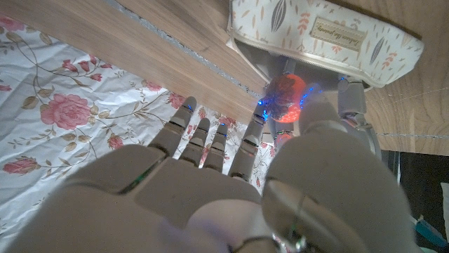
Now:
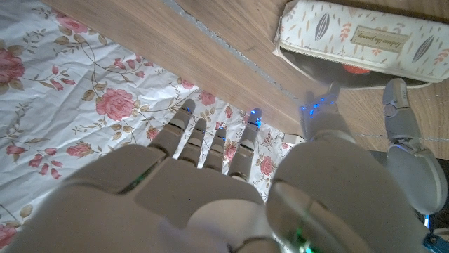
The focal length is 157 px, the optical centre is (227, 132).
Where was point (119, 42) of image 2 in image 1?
[67, 42]
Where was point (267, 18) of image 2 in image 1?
[213, 16]
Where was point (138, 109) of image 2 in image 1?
[96, 116]
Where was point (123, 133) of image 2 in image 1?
[78, 143]
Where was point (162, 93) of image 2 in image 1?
[124, 97]
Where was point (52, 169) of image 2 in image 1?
out of view
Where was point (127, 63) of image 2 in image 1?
[79, 65]
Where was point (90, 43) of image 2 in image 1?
[30, 43]
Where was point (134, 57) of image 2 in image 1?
[88, 59]
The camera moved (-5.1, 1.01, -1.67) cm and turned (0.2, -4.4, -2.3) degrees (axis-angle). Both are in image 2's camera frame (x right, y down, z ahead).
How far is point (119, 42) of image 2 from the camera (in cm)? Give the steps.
Match in image 1: (67, 42)
Lens distortion: small, but non-square pixels can throw off triangulation
Depth by eye ≈ 39.4 cm
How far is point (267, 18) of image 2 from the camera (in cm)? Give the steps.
Match in image 1: (213, 16)
Lens distortion: small, but non-square pixels can throw off triangulation
Depth by eye ≈ 20.9 cm
